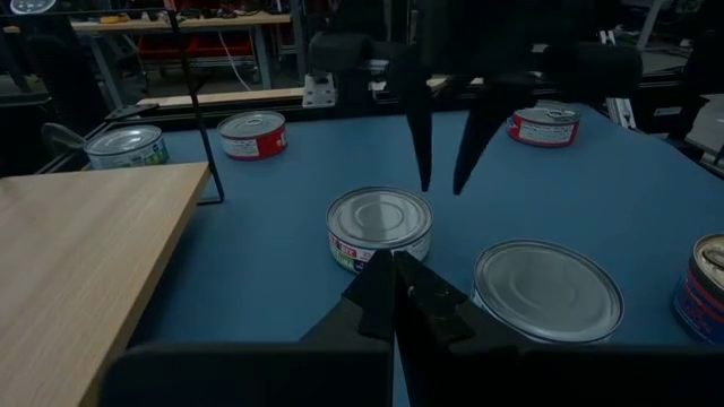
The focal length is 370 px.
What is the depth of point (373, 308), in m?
0.070
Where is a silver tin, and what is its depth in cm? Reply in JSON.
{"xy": [544, 288], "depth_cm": 23.3}
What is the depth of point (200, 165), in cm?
35.0
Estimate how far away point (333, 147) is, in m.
0.476
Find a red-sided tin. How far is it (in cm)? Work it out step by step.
Location: (252, 130)
Endpoints: (222, 138), (284, 133)
Apparent size = sqrt((284 - 222)^2 + (138 - 133)^2) = 62 px
Real size: about 7.5 cm
Distance from the camera = focal length * real size / apparent size = 370 * 7.5 / 62 = 44.8 cm
